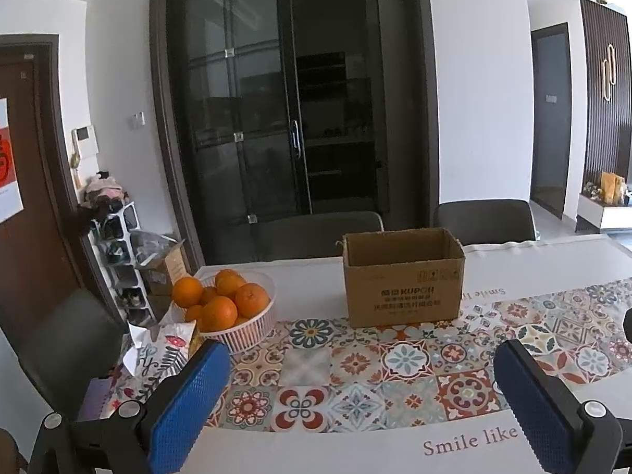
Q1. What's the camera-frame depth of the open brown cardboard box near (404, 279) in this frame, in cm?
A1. roughly 60.0cm

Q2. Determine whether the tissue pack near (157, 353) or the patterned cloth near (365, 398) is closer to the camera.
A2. the tissue pack

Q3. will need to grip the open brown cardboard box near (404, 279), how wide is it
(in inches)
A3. roughly 9.1in

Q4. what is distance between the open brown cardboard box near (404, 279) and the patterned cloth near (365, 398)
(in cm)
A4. roughly 23.1cm

